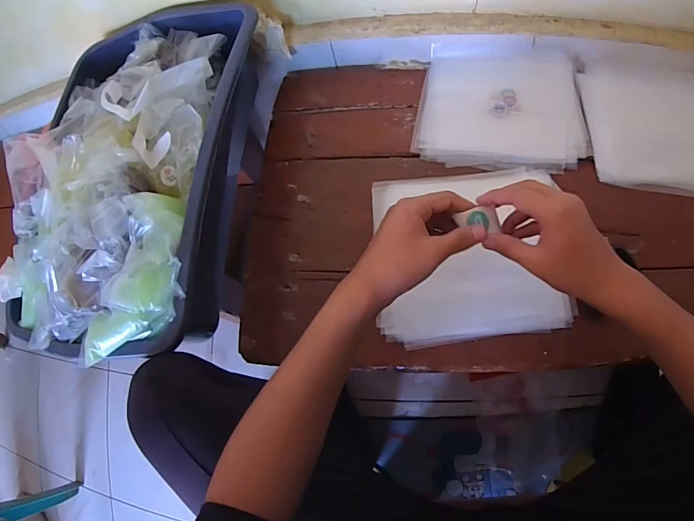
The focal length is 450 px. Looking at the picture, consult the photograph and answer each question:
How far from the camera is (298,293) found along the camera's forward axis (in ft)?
1.871

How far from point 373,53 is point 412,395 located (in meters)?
0.572

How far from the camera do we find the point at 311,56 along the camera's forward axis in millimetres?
653

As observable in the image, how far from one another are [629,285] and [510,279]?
183 millimetres

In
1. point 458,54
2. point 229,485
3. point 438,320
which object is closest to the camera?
point 229,485

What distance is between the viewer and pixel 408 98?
1.992ft

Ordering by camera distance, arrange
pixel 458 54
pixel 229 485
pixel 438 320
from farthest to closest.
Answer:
pixel 458 54 → pixel 438 320 → pixel 229 485

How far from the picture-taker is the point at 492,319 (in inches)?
19.29

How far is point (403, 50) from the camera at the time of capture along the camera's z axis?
62.2cm

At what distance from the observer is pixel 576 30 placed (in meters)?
0.534

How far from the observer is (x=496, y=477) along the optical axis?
2.275ft

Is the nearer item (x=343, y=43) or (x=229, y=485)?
(x=229, y=485)

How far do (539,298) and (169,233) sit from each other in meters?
0.412

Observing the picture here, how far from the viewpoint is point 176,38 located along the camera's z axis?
615mm

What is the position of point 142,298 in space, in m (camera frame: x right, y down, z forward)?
(-0.211, 0.038, 0.426)

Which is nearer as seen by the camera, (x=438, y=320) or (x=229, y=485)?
(x=229, y=485)

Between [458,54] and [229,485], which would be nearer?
[229,485]

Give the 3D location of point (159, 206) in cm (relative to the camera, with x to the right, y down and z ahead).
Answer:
(-20.6, -5.4, 45.8)

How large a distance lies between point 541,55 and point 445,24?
5.87 inches

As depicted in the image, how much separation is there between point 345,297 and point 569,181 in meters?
0.353

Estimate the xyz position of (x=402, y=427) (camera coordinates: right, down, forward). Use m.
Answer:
(0.087, 0.297, 0.765)

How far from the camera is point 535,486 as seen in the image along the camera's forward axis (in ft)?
2.194

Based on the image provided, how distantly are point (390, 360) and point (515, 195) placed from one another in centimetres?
25.3
